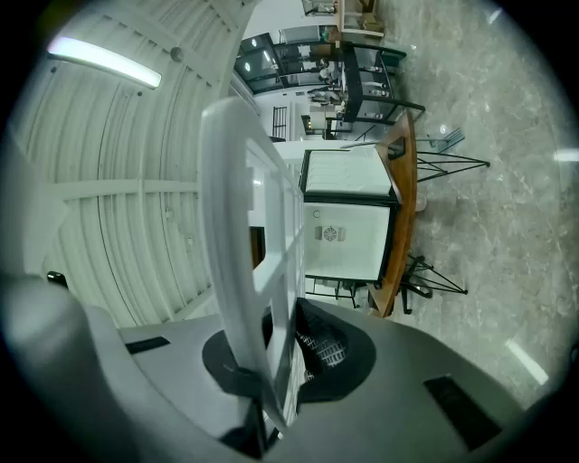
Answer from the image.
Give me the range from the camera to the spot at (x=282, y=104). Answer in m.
3.398 m.
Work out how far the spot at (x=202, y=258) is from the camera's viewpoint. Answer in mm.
1931 mm.
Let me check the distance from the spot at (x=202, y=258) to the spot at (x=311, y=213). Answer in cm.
197.5 cm.
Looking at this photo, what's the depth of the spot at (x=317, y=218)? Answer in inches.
32.2 in.
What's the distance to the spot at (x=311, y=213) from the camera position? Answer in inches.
32.3 in.
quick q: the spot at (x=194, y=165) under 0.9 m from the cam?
Nope.
